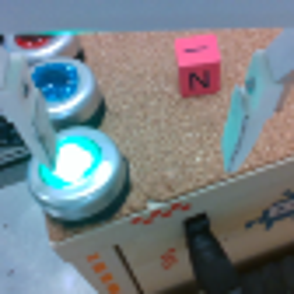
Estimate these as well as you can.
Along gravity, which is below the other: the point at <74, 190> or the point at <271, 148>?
the point at <271, 148>

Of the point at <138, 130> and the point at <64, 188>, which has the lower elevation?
the point at <138, 130>

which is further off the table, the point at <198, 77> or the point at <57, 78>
the point at <57, 78>

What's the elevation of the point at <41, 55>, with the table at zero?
3.8 centimeters

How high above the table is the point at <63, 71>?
4.4 centimeters

